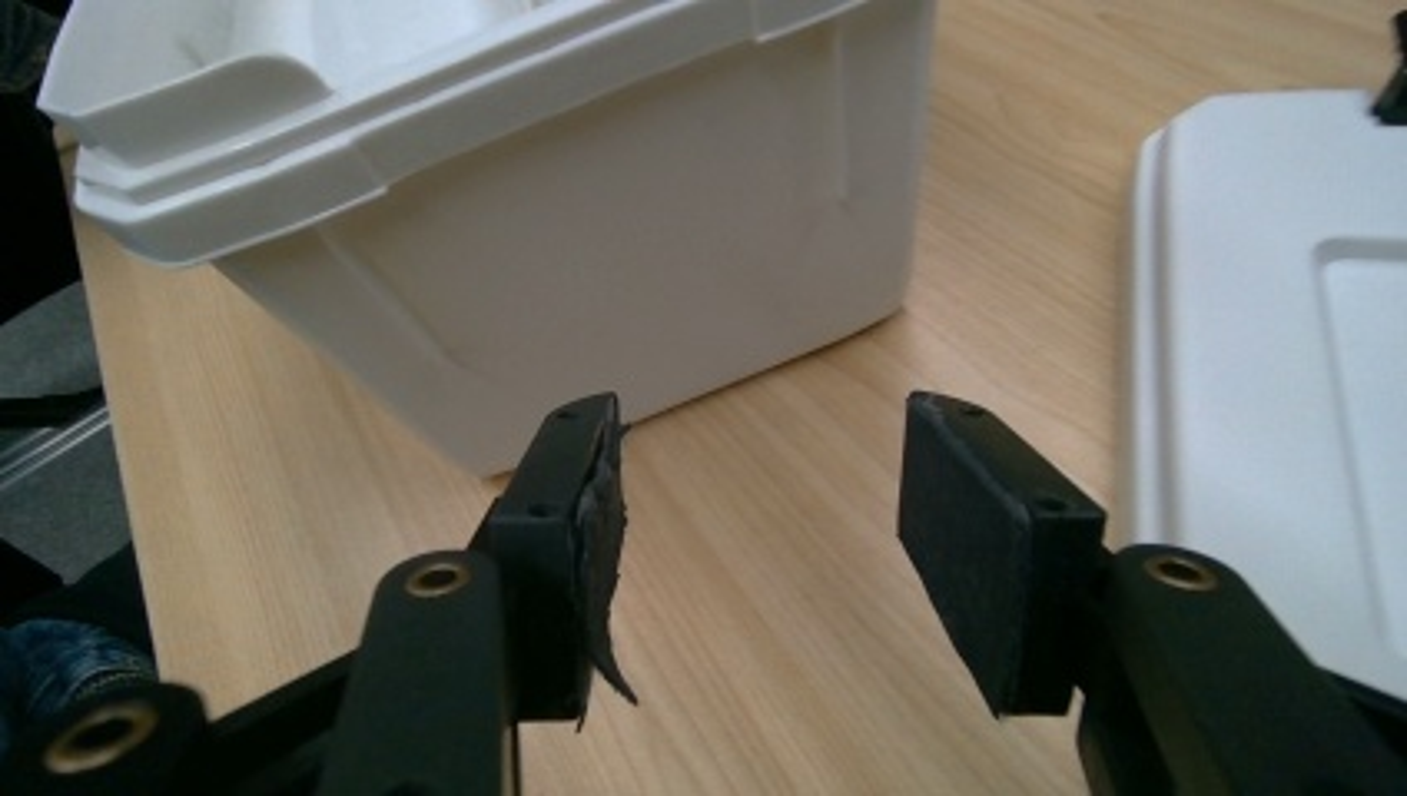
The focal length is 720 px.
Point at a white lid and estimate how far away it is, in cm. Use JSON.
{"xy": [1269, 469], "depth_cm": 16.1}
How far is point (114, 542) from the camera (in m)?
1.13
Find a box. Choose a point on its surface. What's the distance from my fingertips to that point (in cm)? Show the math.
Where the fingertips would meet: at (759, 439), depth ≈ 11.2 cm
Box: at (559, 200), depth ≈ 14.8 cm
Ahead = object depth - fingertip depth = 14.8 - 11.2 = 3.6 cm
Right of the fingertips ≈ -3.8 cm
Down from the fingertips ≈ -4.7 cm
Total distance = √(ahead² + right² + down²) = √(3.6² + (-3.8)² + (-4.7)²) = 7.0 cm
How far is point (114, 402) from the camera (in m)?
0.29
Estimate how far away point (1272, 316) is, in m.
0.18
